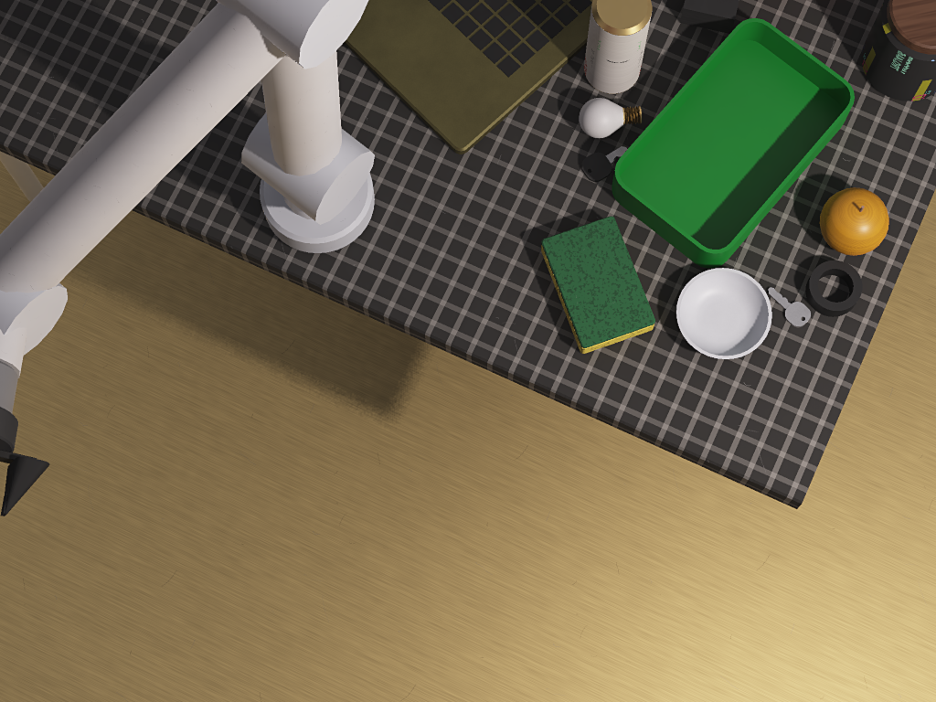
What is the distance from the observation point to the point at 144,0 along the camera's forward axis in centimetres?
171.1

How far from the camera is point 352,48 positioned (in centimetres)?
168.4

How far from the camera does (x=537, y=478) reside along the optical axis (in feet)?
7.991

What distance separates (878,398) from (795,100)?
2.897 ft

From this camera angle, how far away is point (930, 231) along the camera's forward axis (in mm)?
2526

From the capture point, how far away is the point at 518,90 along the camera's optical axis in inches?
65.70

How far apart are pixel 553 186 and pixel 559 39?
0.144 meters

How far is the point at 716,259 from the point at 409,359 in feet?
3.057

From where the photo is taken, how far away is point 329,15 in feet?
4.116

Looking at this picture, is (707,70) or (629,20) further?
(707,70)

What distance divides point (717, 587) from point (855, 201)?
0.922m

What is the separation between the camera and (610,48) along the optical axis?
5.197 ft

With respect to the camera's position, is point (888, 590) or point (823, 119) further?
point (888, 590)

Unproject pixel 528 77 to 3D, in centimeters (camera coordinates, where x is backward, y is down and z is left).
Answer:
(-167.2, -25.8, -5.7)

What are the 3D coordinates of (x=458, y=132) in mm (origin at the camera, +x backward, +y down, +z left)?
(-1658, -204, 9)

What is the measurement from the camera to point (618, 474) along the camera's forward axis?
2.436m

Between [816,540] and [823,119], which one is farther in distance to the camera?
[816,540]
